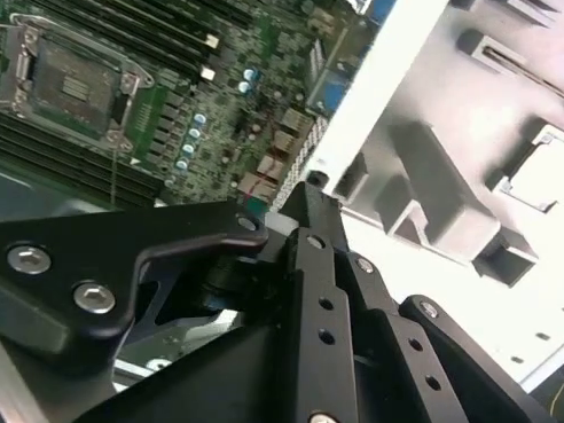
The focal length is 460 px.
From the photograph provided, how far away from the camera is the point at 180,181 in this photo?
373mm

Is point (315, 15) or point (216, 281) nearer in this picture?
point (216, 281)

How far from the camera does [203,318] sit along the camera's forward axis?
0.11 metres

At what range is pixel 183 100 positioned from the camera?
33.9 cm

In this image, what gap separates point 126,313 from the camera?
71 mm

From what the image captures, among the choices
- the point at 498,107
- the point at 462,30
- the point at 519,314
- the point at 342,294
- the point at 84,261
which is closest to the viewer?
the point at 84,261

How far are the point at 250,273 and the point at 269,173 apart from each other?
0.762 feet

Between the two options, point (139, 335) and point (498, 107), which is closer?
point (139, 335)

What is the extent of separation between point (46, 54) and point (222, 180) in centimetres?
15.4

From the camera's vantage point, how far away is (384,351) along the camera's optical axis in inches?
3.59

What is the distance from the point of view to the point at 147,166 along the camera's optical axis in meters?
0.37

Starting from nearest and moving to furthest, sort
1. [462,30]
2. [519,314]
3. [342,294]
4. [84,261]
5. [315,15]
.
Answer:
[84,261]
[342,294]
[315,15]
[462,30]
[519,314]

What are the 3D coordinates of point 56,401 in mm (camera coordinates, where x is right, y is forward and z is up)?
(-32, 63, -27)

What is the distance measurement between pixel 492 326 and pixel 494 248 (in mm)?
104

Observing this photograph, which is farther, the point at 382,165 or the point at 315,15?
the point at 382,165

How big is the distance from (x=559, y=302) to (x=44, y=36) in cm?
50.5

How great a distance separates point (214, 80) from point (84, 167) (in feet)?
0.44

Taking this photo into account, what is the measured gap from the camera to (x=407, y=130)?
35.6 centimetres

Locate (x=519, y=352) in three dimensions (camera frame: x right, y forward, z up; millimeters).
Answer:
(255, 477, -151)

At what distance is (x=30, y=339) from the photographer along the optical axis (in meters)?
0.07

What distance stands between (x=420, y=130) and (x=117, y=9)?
231 millimetres

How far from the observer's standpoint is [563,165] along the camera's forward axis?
351mm

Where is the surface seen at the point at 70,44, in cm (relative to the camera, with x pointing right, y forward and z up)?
(-14.8, 32.1, 11.7)
